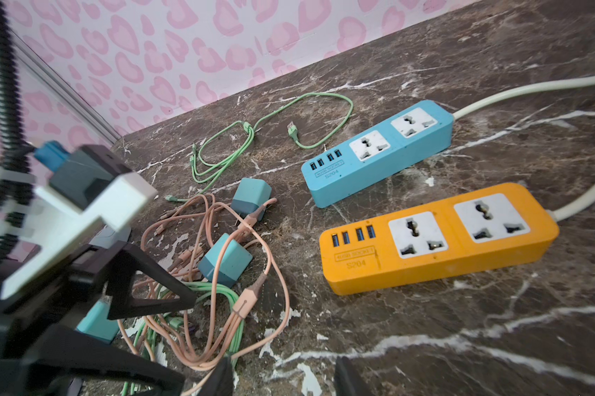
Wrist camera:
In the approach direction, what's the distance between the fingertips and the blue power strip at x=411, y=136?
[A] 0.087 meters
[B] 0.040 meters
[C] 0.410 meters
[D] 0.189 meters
D

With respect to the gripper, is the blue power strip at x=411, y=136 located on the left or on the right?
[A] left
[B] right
B

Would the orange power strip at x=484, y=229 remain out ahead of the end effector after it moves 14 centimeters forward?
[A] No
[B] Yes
A

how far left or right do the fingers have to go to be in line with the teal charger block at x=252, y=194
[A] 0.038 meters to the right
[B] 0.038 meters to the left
B

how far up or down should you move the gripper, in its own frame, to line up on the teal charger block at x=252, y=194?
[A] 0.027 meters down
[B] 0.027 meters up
A

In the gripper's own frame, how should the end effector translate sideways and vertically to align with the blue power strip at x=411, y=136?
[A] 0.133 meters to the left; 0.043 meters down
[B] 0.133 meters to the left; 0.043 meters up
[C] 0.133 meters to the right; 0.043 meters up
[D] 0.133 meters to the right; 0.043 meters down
C

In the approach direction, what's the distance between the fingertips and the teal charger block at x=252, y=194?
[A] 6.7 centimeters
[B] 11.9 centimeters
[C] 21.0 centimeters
C

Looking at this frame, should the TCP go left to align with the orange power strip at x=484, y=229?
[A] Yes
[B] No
B

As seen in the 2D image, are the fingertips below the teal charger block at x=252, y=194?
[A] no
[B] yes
B

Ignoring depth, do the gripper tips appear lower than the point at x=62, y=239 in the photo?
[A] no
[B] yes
B

